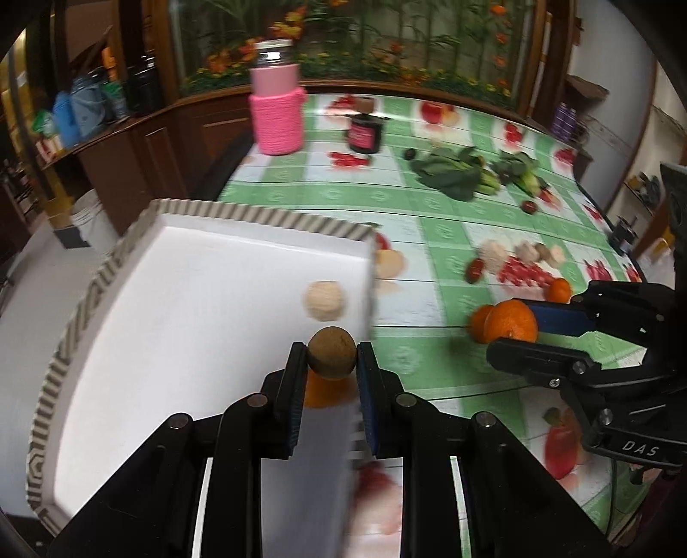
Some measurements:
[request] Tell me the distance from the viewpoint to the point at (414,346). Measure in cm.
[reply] 19.2 centimetres.
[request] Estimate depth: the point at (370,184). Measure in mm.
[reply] 325 millimetres.
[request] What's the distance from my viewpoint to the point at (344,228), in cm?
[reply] 22.2 centimetres.
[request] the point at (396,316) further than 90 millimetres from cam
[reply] Yes.
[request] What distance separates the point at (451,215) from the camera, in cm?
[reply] 29.4 centimetres.
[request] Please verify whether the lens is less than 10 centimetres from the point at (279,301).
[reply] No.
